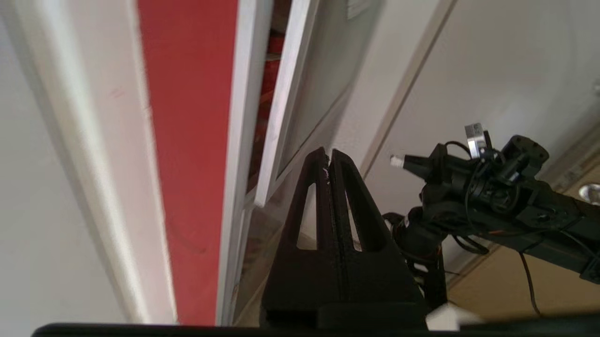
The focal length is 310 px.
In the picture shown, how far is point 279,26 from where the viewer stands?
14.66 inches

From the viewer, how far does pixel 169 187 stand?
595mm

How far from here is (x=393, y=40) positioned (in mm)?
858

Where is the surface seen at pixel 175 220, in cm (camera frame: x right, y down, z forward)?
(-26.6, 10.6, 65.5)

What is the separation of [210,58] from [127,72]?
142 millimetres

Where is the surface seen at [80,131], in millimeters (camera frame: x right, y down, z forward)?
(-319, -57, 443)

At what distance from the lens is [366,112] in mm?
1017

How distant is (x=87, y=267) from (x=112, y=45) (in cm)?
41.0

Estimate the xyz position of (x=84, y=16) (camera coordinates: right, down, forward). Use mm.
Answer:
(-253, -183, 358)

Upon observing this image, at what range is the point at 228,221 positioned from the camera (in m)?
0.555

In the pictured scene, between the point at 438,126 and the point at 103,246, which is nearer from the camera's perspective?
the point at 103,246

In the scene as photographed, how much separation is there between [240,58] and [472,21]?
70.0 centimetres

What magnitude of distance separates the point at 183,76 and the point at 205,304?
0.640 meters

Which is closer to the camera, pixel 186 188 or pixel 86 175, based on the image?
pixel 86 175

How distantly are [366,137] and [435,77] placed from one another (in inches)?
11.40

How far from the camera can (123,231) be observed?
58.3cm

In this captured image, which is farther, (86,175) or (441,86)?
(441,86)

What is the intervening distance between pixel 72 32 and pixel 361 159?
926 millimetres

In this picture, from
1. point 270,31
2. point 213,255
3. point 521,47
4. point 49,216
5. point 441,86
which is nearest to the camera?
point 270,31

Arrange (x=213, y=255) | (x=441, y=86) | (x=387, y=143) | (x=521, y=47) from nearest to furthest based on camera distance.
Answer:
(x=213, y=255) < (x=521, y=47) < (x=441, y=86) < (x=387, y=143)

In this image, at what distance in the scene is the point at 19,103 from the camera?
36.3 centimetres

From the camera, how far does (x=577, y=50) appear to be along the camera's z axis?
2.324 ft

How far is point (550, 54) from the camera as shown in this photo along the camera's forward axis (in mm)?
733
